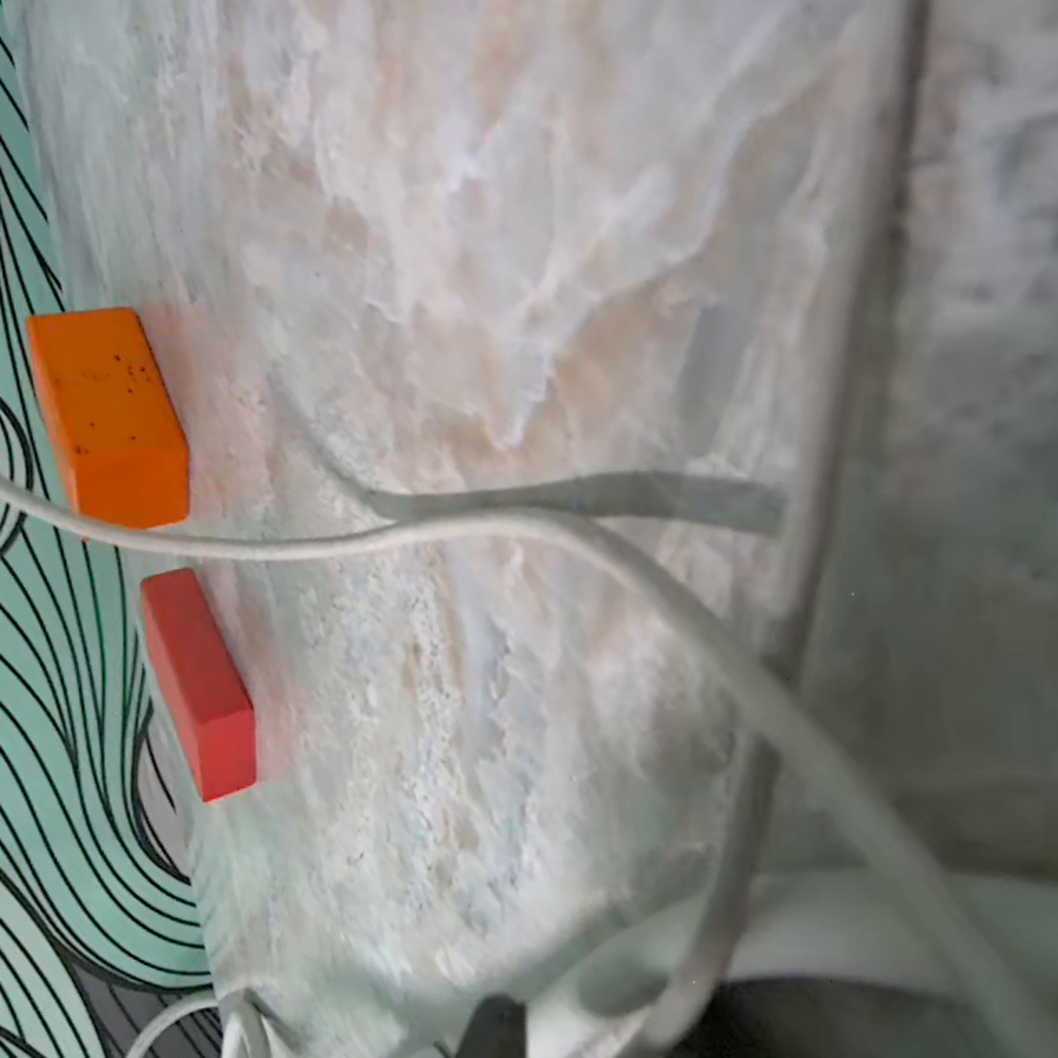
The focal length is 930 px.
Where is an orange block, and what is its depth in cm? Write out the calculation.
Pixel: (117, 436)
Endpoints: (77, 312), (145, 528)
Span in pixels = √((145 - 77)² + (528 - 312)²) = 226 px
True span ≈ 6.4 cm
Distance = focal length · true span / span in pixels = 930 · 6.4 / 226 = 26.3 cm
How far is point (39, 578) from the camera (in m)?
0.470
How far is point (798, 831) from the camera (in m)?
0.076
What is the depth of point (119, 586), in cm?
49.1
